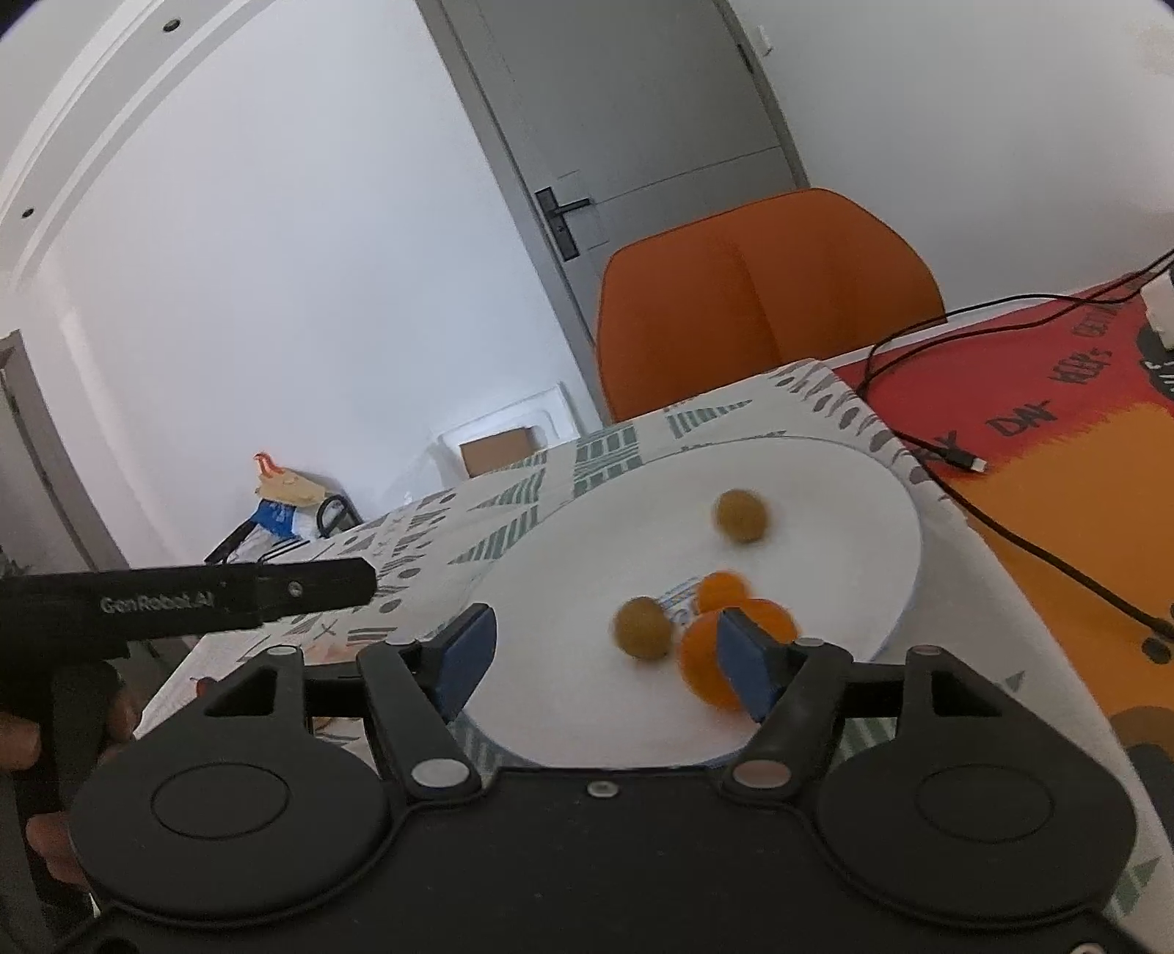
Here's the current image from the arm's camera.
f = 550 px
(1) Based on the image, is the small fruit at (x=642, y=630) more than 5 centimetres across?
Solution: nope
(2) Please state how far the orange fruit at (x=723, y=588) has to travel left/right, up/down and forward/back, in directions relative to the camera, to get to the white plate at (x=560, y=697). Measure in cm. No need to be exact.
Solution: left 7 centimetres, down 5 centimetres and back 0 centimetres
